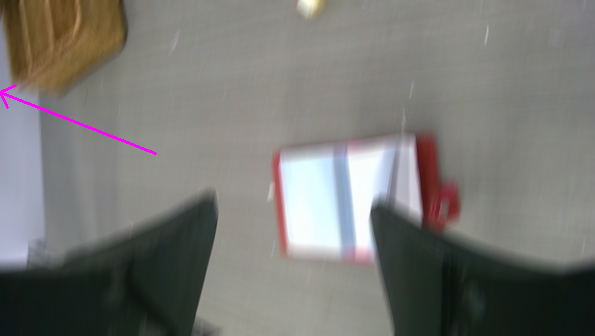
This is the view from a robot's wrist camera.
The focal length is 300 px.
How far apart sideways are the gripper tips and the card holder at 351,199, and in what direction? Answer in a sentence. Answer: Compared with the fingertips, the card holder at 351,199 sits off to the side by 1.9 inches right.
